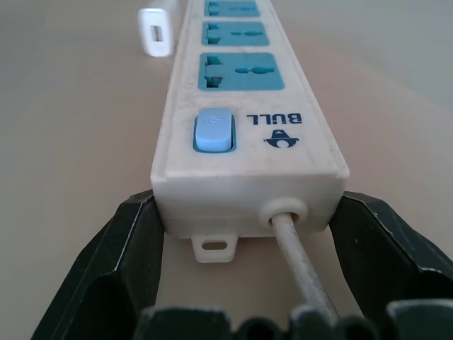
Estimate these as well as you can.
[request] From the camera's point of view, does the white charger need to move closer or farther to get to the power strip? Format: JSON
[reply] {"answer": "closer"}
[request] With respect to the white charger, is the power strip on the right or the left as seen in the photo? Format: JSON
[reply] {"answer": "right"}
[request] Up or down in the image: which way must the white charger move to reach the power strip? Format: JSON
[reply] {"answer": "down"}
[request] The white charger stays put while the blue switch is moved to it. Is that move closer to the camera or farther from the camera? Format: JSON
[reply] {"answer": "farther"}
